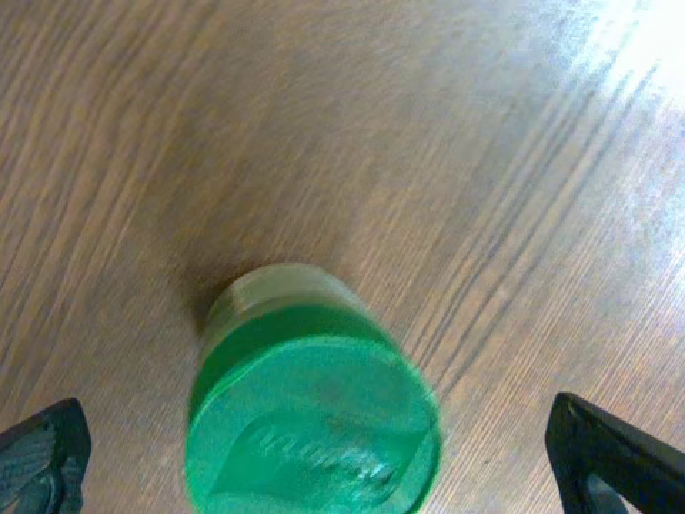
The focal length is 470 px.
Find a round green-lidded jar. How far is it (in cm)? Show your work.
Pixel: (314, 434)
Edge pixels: (194, 389), (428, 389)
Size in the image = 428 − 194 = 234 px
Actual size ≈ 5.7 cm
Distance = focal length × actual size / size in the image = 470 × 5.7 / 234 = 11.4 cm
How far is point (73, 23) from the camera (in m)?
0.161
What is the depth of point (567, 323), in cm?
21.8
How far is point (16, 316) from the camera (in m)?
0.176
